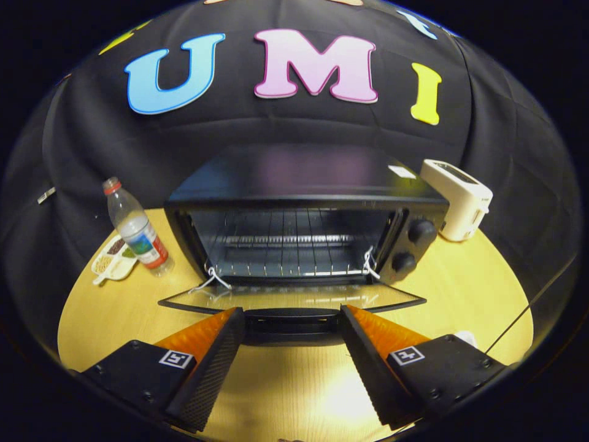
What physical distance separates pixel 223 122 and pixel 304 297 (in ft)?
1.725

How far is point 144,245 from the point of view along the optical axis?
0.241 m

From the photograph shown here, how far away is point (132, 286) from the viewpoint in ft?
0.850

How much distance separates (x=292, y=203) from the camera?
0.172 meters

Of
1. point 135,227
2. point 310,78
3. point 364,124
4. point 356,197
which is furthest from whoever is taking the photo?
point 364,124

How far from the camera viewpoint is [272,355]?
7.68 inches

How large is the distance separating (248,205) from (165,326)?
0.261 m

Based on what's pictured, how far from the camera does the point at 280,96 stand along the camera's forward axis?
428mm

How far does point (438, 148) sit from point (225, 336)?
2.785 ft

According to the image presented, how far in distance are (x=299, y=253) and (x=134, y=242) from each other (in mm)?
271

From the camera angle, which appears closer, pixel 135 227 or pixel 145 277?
pixel 135 227

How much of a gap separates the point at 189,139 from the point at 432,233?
24.48 inches

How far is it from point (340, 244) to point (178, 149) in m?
0.544

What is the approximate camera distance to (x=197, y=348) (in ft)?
0.242

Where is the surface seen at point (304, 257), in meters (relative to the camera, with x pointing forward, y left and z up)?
(0.317, -0.015, -0.068)

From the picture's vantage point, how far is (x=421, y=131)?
1.672 feet

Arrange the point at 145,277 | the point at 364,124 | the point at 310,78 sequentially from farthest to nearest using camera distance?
1. the point at 364,124
2. the point at 310,78
3. the point at 145,277

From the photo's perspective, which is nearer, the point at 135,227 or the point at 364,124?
the point at 135,227

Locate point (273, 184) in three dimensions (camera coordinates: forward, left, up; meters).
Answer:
(0.195, 0.021, 0.042)

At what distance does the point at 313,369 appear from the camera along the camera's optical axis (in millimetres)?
180

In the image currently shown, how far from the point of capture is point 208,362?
0.062 m

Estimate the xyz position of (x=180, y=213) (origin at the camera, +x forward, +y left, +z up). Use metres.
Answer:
(0.176, 0.116, 0.009)

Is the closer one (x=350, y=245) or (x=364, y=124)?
(x=350, y=245)
